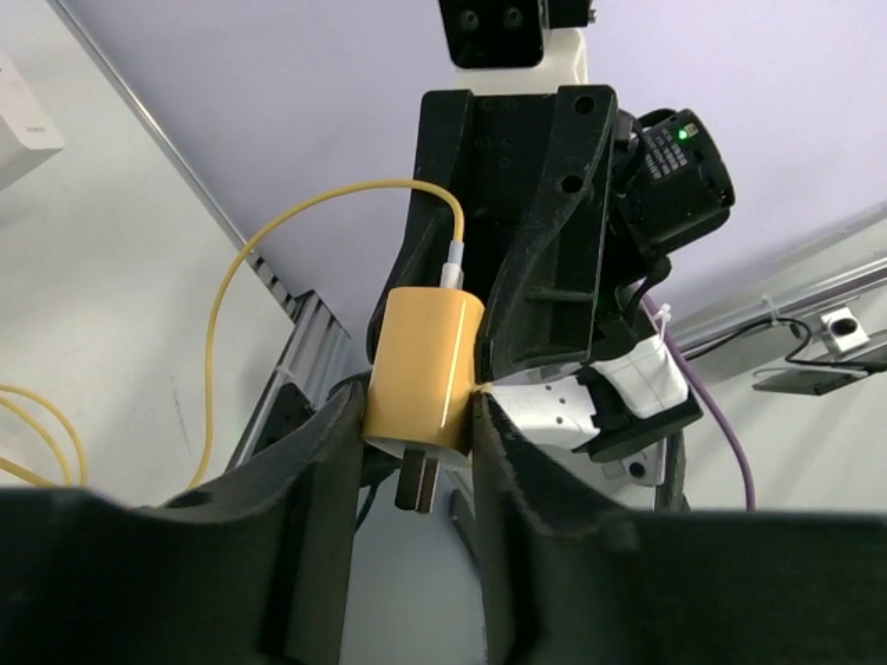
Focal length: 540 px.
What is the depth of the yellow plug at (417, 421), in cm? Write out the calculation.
Real size ~ 5.8 cm
Edges: (408, 509), (432, 287)
Size in pixels = sqrt((432 - 408)**2 + (509 - 287)**2) = 223 px
Depth = focal length * real size / size in pixels = 540 * 5.8 / 223 = 14.0 cm
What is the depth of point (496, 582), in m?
0.079
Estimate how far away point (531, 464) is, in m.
0.092
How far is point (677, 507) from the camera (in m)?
0.596
